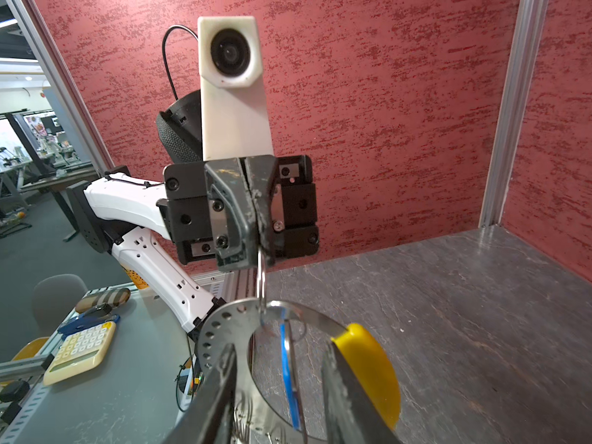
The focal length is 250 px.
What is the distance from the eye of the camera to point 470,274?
2.055 feet

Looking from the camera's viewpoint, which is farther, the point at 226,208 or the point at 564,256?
the point at 564,256

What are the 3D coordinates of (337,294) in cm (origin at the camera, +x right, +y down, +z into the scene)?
(10.1, 16.9, 63.6)

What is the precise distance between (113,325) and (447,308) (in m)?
0.813

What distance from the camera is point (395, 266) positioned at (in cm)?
68.5

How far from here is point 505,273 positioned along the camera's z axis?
0.614 m

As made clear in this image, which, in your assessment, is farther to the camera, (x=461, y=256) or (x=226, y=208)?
(x=461, y=256)

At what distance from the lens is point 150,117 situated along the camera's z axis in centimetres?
56.9

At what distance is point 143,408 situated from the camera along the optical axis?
0.469 metres

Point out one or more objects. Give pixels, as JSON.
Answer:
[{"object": "ring", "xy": [262, 280]}]

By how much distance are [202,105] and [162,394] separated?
1.829ft

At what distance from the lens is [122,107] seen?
0.553m

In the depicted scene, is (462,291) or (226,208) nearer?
(226,208)

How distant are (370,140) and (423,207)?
0.265 metres

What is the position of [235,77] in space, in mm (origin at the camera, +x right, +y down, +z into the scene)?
(-36, -79, 141)

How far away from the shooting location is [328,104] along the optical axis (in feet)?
1.986

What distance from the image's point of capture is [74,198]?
35.3cm

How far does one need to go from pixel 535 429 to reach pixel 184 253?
526 millimetres
